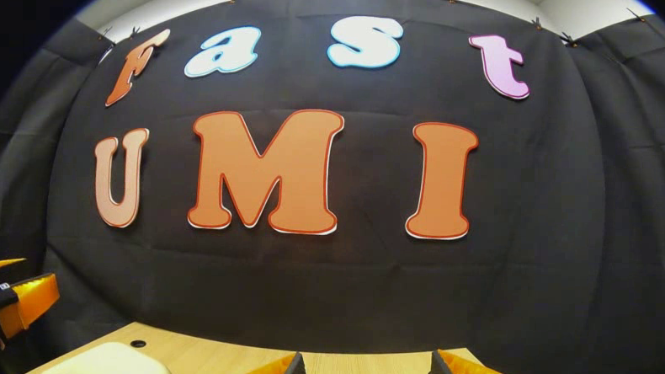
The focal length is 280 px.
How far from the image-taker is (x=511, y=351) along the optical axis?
51.5cm

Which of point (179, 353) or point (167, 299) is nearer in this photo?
point (179, 353)

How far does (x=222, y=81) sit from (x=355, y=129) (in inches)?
14.29

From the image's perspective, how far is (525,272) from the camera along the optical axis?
560 millimetres

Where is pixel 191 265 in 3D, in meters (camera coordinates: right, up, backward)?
(-0.366, -0.206, -0.594)

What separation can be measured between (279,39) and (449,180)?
0.589 metres

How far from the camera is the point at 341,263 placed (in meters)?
0.587

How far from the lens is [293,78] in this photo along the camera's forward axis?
23.03 inches

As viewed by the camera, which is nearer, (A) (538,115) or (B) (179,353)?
(B) (179,353)

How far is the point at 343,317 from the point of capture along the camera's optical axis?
594 millimetres

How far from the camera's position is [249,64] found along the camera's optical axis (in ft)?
1.944

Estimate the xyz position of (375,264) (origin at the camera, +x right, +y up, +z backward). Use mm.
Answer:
(99, -202, -588)

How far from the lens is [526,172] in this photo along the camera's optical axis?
0.590 metres

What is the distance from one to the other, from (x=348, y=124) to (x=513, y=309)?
70.7 centimetres

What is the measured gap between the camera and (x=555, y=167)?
1.844 ft

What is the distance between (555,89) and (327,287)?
3.116 feet

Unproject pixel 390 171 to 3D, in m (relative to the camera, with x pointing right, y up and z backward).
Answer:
(0.125, 0.041, -0.581)

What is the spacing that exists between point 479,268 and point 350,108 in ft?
1.798

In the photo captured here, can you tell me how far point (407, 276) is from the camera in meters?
0.590

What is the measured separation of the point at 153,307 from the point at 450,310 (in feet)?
2.846
